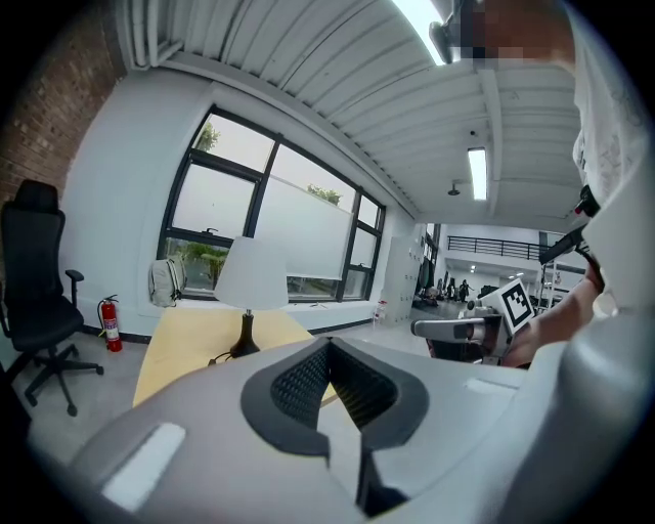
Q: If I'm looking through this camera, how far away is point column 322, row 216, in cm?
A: roughly 235 cm
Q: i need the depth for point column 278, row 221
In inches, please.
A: roughly 75 in
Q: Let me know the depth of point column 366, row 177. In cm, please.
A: roughly 242 cm
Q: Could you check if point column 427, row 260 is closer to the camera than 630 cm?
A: yes
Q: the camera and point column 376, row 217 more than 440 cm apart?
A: no
